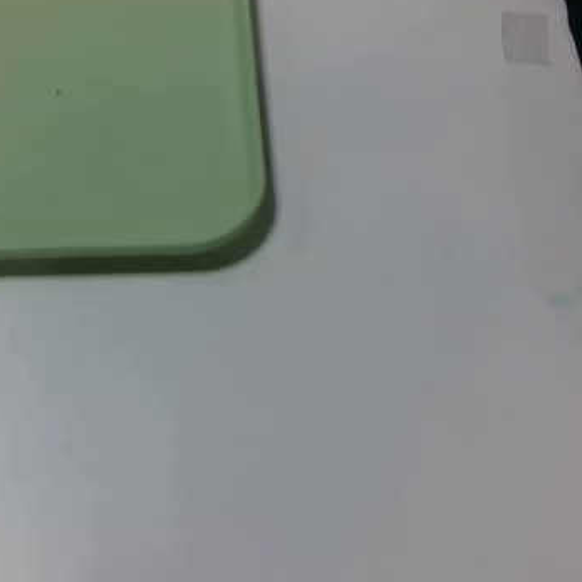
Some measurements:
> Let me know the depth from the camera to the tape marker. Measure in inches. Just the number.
17.8
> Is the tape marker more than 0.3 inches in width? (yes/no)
Yes.
